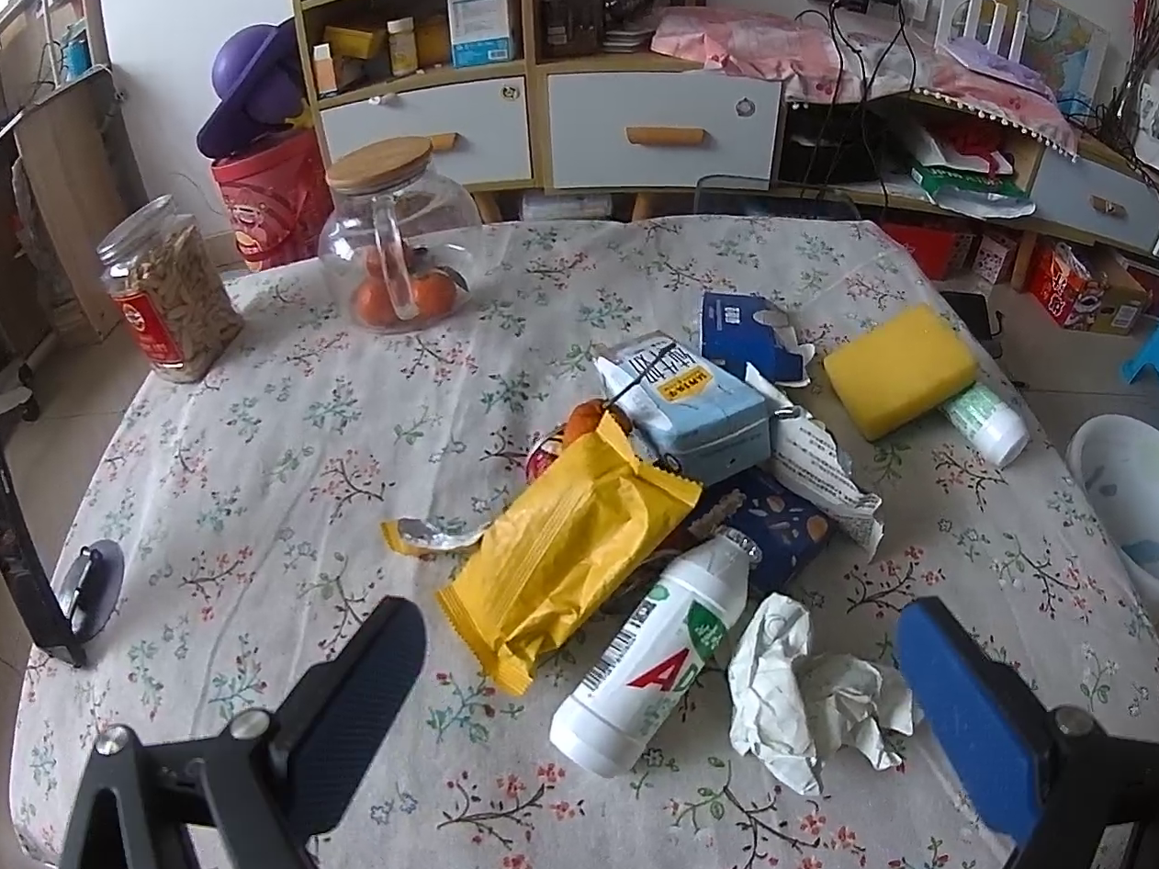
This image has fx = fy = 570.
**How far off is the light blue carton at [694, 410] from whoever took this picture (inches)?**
Looks like 10.5 in.

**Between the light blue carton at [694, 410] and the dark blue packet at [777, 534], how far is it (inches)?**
approx 2.8 in

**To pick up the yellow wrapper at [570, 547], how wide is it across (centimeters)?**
roughly 5.6 cm

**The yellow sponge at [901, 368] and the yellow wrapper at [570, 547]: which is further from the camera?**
I'd go with the yellow sponge.

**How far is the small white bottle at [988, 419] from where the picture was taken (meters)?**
Roughly 0.314 m.

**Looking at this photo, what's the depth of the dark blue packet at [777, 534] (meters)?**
Estimated at 0.266 m.

